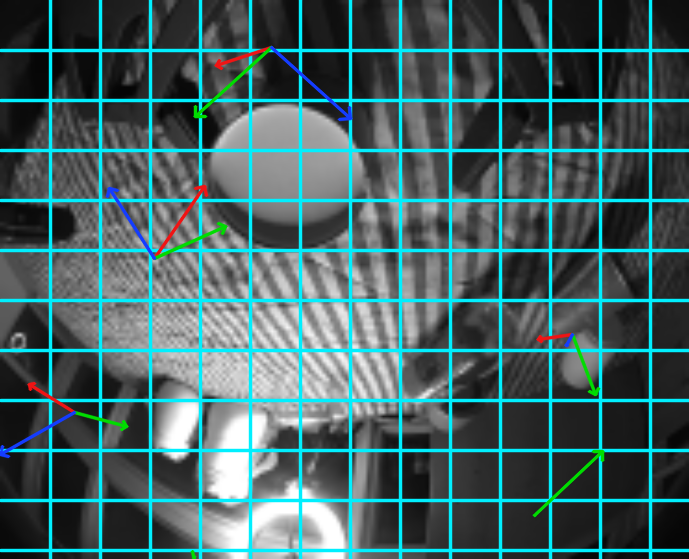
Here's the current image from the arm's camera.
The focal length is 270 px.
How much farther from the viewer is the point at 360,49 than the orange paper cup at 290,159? 2.7 cm.
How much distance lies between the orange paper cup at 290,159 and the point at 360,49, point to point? Close to 9.1 cm.
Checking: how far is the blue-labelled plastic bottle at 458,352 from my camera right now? Roughly 20.0 cm.
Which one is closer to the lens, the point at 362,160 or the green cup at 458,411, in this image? Closer: the point at 362,160
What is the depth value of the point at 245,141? Maybe 7.7 cm.
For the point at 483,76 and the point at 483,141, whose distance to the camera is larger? The point at 483,76 is deeper.
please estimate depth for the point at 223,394 Maybe 48.3 cm.
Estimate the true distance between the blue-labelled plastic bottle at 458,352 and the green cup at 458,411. ~14.2 cm
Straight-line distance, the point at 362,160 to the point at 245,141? About 3.9 cm.
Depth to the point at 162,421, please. Roughly 42.7 cm from the viewpoint.
